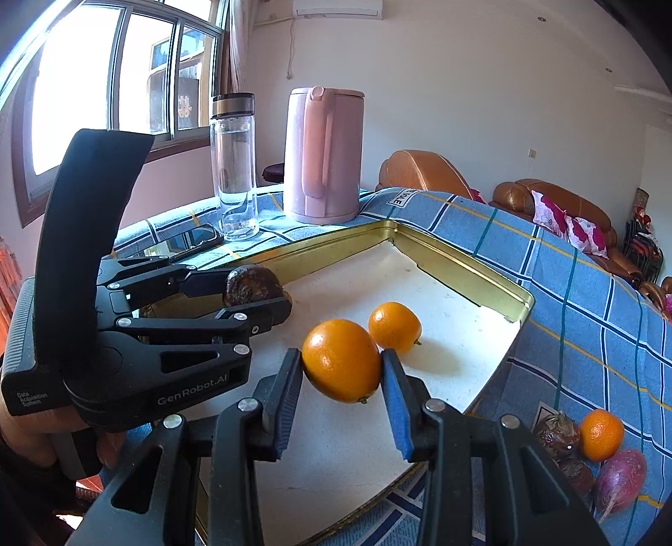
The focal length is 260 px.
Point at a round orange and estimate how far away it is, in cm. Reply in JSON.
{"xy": [395, 329], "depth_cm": 17.7}
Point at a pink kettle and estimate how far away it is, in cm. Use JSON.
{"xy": [325, 120], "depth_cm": 27.9}
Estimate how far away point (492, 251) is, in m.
0.324
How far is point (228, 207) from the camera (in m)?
0.333
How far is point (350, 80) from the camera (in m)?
1.758
